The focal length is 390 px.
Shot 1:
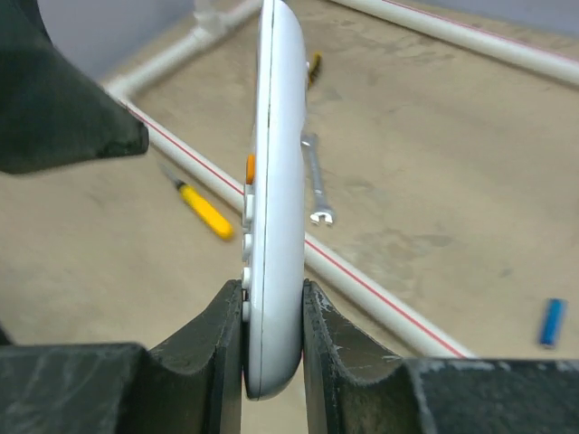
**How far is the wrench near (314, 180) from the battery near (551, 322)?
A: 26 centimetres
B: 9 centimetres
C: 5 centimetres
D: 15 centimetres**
A

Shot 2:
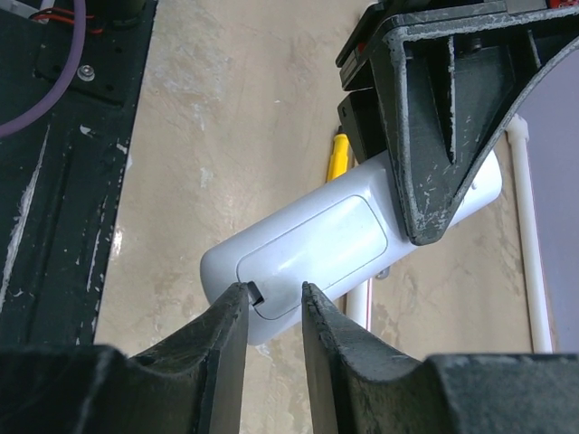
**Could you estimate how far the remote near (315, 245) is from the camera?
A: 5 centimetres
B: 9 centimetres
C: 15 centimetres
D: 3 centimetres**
C

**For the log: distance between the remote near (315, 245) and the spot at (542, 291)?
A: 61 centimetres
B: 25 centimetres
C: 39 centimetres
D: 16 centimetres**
A

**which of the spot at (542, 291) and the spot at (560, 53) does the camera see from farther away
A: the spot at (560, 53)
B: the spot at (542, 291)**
B

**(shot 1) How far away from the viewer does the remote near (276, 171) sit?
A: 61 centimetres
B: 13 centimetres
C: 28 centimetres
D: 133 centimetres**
B

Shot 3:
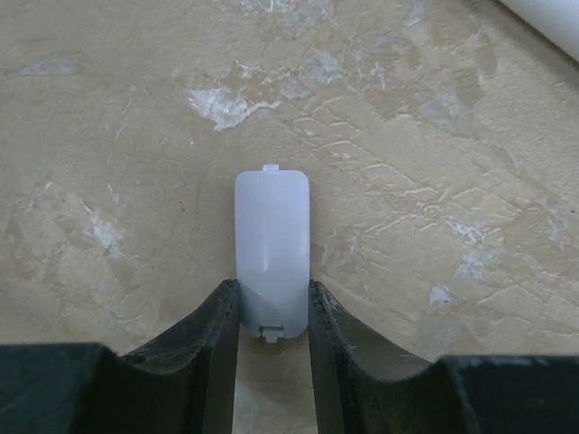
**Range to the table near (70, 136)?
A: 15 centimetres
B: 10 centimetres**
A

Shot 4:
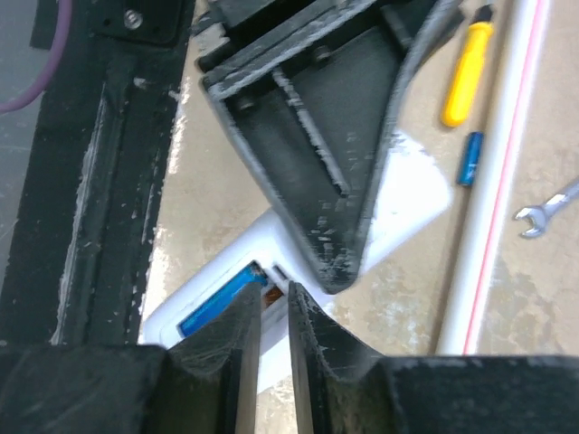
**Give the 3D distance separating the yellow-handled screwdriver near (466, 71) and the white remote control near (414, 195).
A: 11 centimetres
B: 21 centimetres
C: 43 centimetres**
B

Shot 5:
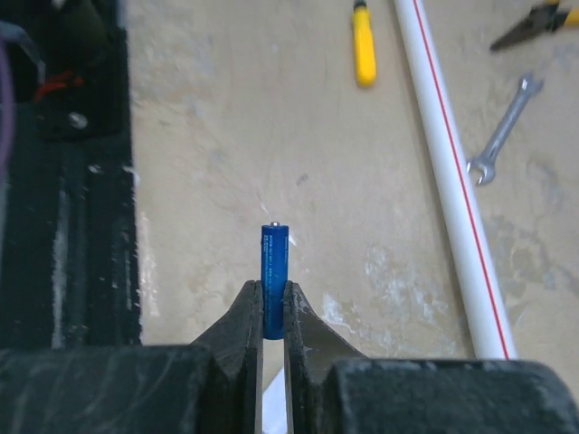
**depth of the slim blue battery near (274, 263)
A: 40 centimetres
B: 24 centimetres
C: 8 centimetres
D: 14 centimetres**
D

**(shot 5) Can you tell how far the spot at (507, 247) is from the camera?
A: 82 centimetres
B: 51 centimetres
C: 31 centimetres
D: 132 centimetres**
C

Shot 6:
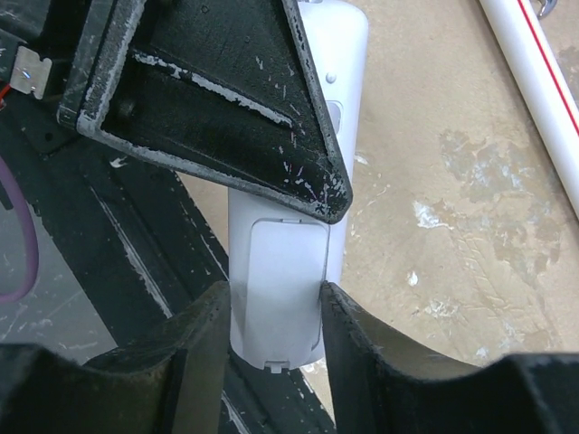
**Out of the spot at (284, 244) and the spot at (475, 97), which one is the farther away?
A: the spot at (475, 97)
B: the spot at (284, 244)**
A

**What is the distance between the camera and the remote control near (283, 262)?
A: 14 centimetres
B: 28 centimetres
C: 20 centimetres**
A

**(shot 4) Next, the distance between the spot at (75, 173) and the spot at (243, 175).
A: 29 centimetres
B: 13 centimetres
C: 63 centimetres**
B

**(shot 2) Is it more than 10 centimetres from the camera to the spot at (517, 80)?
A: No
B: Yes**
B

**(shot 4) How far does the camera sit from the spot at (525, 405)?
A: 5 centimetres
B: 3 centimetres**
B

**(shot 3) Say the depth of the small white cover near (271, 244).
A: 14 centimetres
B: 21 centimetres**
A

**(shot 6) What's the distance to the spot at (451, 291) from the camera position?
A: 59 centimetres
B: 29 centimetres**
B

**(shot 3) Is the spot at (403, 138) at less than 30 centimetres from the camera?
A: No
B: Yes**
B

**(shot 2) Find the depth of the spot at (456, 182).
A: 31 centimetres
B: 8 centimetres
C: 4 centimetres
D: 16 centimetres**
D

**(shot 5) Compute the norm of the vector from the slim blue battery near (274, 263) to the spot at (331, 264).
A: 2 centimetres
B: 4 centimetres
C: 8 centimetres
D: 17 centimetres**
D

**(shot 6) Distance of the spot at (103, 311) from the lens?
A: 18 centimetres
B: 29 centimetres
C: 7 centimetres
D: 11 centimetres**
B

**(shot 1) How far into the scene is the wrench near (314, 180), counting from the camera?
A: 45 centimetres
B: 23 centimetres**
A

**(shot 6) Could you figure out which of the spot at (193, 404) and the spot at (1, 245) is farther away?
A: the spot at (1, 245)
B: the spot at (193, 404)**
A

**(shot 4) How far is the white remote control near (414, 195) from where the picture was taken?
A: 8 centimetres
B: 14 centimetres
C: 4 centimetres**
B

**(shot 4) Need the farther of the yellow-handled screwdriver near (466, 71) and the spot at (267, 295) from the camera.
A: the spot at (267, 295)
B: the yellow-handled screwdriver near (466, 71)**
B

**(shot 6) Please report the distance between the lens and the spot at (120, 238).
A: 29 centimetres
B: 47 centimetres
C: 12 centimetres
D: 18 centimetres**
A

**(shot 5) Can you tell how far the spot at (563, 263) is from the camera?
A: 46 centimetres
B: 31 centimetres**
B

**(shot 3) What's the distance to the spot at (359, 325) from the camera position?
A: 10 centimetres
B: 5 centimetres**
A

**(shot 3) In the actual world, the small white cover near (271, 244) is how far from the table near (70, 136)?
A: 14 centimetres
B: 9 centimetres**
B

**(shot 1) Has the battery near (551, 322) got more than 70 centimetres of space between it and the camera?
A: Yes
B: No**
B

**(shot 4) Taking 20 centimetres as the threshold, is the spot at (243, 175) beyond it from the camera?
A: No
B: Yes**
B

